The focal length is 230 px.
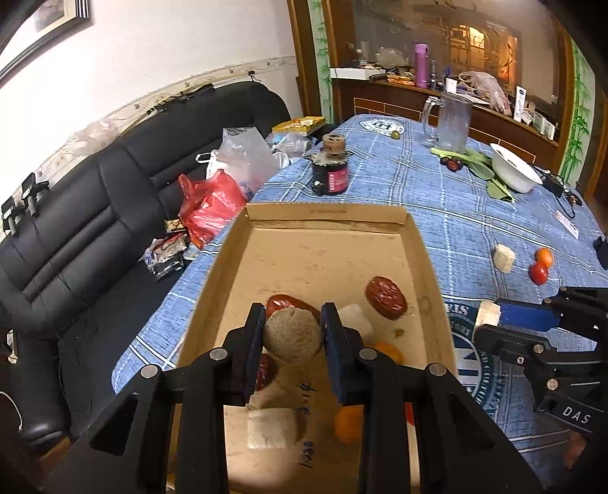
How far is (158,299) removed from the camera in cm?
67.3

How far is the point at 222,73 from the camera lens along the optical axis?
40.71 inches

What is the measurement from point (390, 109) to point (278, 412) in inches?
48.21

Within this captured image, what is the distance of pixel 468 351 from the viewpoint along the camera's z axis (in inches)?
6.39

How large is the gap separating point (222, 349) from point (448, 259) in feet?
0.89

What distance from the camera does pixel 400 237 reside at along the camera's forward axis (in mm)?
273

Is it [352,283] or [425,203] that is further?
[425,203]

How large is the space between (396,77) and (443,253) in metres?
1.00

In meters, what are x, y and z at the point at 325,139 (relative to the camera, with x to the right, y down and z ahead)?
(0.045, -0.154, 0.302)

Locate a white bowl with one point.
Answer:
[515,171]

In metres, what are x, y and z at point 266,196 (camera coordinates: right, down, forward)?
(-0.041, -0.081, 0.355)

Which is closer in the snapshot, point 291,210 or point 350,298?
point 350,298

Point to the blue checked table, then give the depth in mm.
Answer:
(437, 198), 315 mm

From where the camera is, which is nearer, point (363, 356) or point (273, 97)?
point (363, 356)

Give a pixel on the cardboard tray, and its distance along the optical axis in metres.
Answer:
(327, 215), 0.276 metres

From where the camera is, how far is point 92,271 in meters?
0.67

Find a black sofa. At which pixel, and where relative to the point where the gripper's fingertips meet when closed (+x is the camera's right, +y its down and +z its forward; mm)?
(95, 213), offset (-781, -175, 543)

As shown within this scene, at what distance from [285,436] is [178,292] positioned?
7.81 inches

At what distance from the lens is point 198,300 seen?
0.18 meters

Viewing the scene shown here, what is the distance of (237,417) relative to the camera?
5.74 inches

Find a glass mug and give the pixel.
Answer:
(450, 122)

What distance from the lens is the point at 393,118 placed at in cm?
58.7

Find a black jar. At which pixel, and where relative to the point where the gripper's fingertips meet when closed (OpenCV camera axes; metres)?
(330, 171), offset (0.054, -0.147, 0.195)
